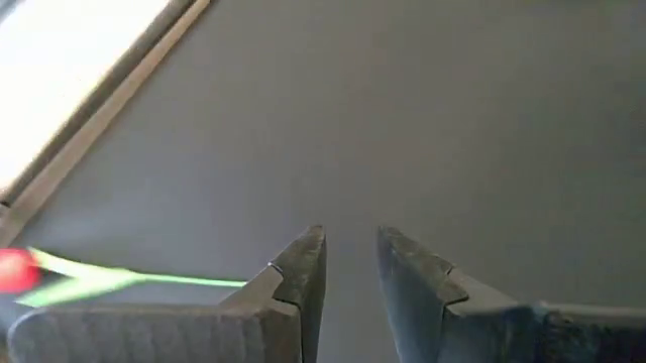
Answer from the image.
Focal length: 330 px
The end effector reaches the red tulip at pixel (18, 265) with its fingertips after moving 0.35 meters to the left, 0.15 meters down and 0.21 meters forward.
